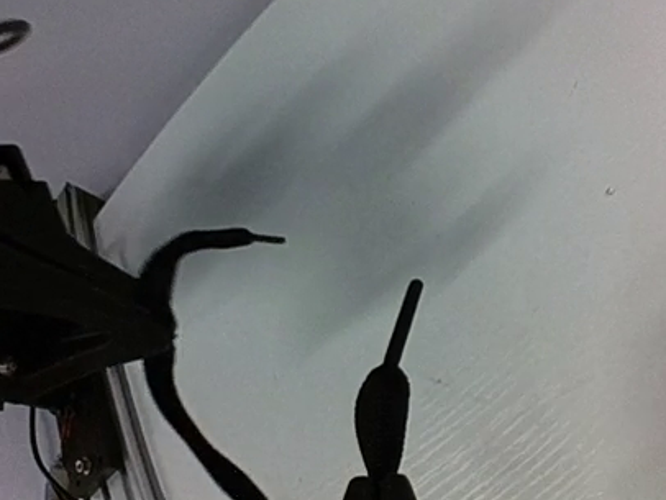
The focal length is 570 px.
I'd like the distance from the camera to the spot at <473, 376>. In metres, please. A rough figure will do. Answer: 0.25 meters
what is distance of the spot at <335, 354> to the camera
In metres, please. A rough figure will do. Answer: 0.30 meters
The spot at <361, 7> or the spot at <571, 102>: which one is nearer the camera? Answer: The spot at <571, 102>
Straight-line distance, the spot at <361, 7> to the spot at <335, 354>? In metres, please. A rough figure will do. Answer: 0.25 meters
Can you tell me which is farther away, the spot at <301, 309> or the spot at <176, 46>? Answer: The spot at <176, 46>
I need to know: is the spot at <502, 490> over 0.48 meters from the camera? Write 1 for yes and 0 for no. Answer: 0
